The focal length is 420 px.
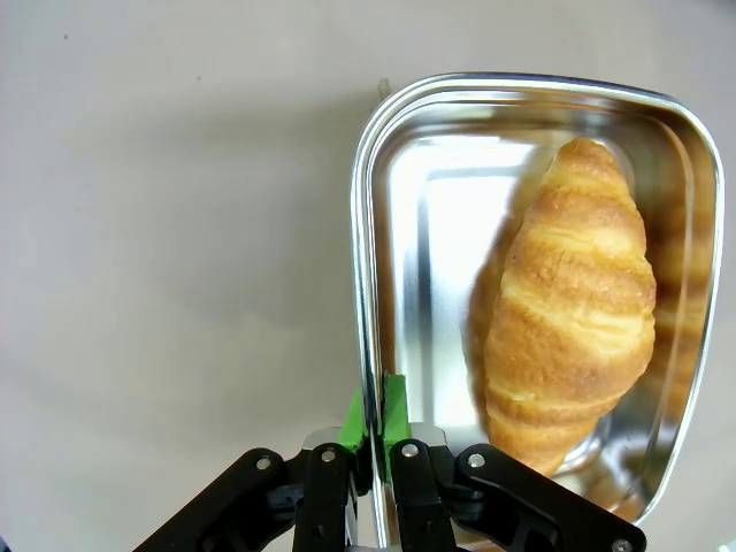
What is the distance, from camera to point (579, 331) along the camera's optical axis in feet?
0.405

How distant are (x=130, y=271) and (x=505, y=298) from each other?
14.6cm

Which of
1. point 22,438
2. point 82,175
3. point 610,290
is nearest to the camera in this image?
point 610,290

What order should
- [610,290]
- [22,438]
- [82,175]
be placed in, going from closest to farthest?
[610,290], [82,175], [22,438]

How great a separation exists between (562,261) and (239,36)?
0.464 feet

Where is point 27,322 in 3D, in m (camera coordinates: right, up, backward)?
(-0.166, -0.019, -0.156)

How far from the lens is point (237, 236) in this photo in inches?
6.11

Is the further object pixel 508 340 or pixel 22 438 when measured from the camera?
pixel 22 438

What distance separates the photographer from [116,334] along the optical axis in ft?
0.528

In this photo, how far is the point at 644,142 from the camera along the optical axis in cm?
13.4

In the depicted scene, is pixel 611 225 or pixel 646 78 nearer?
pixel 611 225

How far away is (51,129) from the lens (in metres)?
0.135

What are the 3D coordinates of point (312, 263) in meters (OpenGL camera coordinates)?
(-0.021, 0.007, -0.160)

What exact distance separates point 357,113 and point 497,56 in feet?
0.202

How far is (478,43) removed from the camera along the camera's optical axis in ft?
0.466

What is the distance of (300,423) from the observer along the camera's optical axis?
0.179 meters

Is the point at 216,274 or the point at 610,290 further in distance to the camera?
the point at 216,274

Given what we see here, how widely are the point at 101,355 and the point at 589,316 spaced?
0.653 feet

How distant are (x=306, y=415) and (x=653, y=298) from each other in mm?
150

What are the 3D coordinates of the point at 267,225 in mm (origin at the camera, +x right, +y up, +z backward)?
(-38, 21, -155)

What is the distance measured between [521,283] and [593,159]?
0.052 meters

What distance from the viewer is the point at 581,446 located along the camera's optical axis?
6.71 inches

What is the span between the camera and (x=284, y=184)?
0.151 meters
